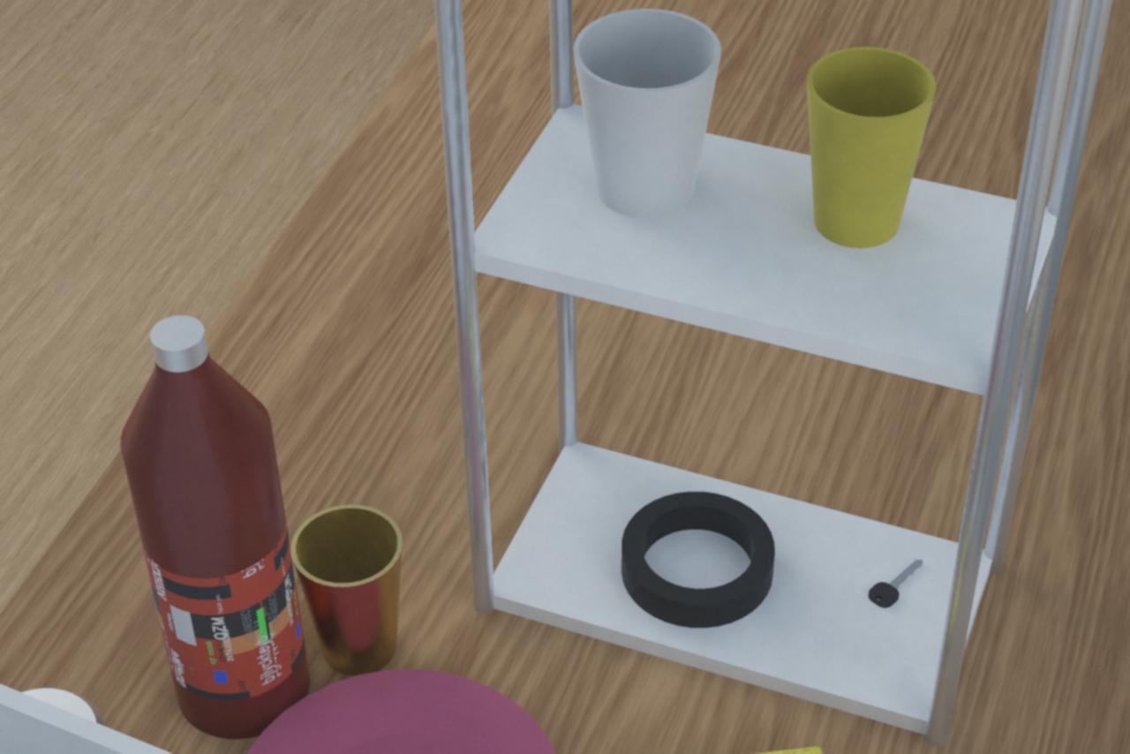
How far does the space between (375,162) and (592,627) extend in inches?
22.27

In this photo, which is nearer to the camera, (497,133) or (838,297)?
(838,297)

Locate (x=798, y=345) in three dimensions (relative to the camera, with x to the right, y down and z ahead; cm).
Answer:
(13.0, -1.7, 114.7)

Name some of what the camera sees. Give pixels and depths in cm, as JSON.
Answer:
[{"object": "cup", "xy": [356, 607], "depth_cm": 130.7}]

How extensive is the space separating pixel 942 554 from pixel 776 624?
0.439ft

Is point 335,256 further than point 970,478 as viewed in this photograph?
Yes

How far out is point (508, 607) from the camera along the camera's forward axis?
4.594 ft

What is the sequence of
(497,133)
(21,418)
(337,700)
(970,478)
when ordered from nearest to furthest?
1. (970,478)
2. (337,700)
3. (497,133)
4. (21,418)

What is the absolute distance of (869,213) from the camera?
3.843 ft

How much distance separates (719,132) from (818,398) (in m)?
0.346

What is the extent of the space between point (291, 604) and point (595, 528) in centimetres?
24.9

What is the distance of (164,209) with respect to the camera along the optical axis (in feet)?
9.895

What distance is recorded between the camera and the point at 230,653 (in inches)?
50.02

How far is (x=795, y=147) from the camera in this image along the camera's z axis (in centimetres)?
179.0

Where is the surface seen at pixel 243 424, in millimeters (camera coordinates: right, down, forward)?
(-185, 27, 1180)

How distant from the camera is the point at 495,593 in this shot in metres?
1.398

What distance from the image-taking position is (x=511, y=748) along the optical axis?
1306 millimetres

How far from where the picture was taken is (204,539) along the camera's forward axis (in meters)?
1.200
